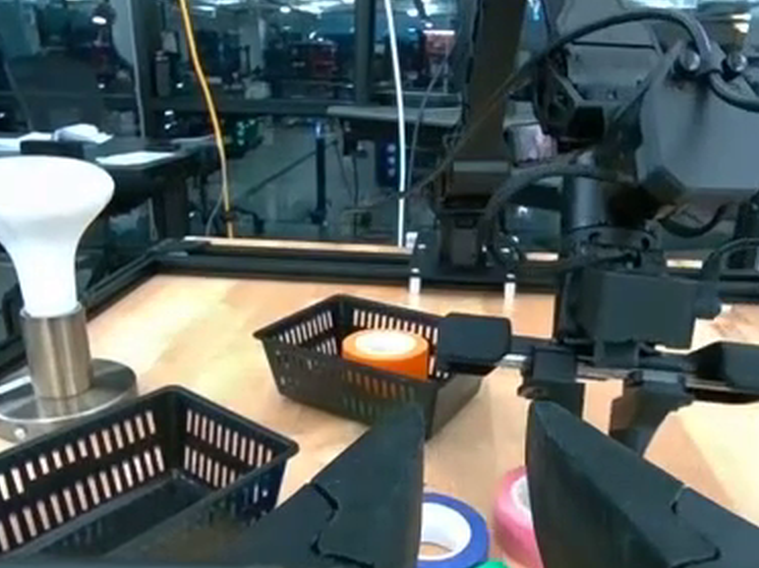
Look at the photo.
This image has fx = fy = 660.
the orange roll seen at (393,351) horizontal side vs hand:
left
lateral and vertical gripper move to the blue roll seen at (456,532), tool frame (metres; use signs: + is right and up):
(0.013, -0.168)
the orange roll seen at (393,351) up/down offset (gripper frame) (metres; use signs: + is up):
-0.128
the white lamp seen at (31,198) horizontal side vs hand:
left
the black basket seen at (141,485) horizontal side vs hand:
left
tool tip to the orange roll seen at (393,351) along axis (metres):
0.339
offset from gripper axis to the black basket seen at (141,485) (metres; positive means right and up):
(-0.170, -0.170)
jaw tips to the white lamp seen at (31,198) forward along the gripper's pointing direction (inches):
11.8
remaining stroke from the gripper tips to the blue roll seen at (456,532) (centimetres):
18.9
